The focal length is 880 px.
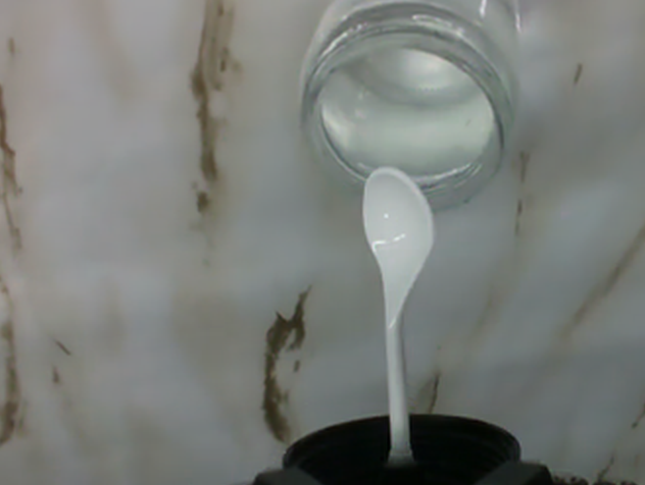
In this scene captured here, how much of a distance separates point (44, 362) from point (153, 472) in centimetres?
9.3

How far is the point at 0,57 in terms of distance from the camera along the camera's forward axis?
37.1cm

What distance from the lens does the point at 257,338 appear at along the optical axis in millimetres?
443

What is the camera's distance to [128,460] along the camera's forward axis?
51.5cm

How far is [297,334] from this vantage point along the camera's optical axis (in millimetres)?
438

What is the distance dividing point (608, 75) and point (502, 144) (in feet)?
0.373

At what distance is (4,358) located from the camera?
479mm

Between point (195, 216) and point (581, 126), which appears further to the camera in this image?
point (195, 216)

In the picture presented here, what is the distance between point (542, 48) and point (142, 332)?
244mm

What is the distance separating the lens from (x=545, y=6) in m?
0.317

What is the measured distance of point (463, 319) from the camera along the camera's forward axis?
414mm

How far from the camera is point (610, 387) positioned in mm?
425

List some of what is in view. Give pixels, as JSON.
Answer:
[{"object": "open jar", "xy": [412, 55]}]

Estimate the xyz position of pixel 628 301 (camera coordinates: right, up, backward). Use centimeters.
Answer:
(13.9, -2.7, -39.2)

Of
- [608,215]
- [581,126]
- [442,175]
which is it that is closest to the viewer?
[442,175]

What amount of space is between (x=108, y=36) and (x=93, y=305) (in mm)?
145

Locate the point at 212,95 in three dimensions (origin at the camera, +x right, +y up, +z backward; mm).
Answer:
(-44, 59, -364)

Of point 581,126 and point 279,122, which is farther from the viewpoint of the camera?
point 279,122
